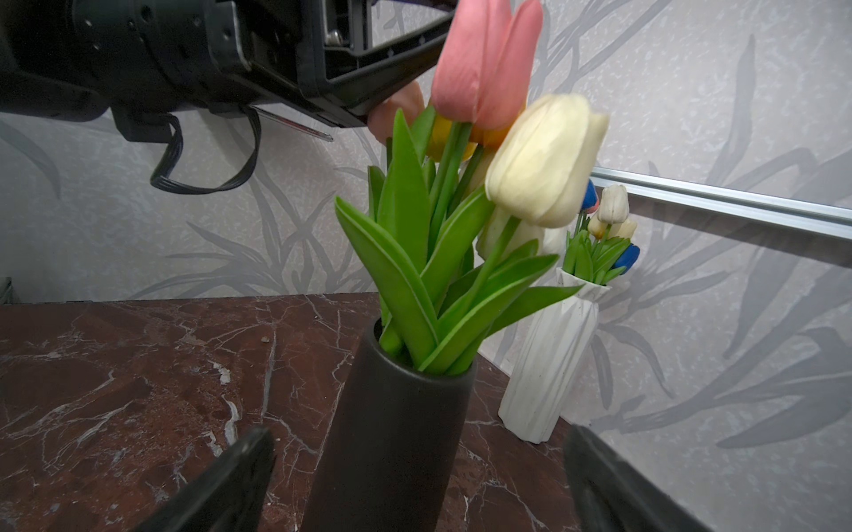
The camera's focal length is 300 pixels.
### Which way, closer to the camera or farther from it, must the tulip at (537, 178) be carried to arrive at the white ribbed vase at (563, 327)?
farther

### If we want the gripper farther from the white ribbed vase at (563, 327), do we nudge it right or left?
left

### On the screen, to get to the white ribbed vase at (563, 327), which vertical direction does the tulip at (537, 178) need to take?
down

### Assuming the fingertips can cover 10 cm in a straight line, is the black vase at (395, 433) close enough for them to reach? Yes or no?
yes

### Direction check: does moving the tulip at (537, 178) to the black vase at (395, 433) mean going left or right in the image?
left

